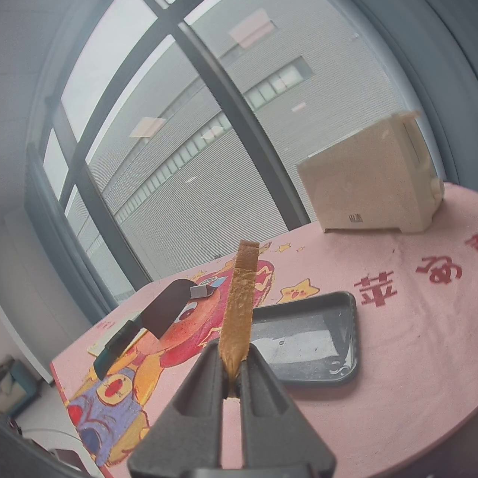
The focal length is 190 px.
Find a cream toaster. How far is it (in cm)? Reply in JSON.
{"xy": [370, 179], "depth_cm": 23.6}
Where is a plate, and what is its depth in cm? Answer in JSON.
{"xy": [303, 336], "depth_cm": 18.0}
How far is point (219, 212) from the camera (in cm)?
106.2
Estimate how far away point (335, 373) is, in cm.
11.9
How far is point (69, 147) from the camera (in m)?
1.37
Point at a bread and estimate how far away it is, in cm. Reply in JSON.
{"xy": [239, 307], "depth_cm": 8.0}
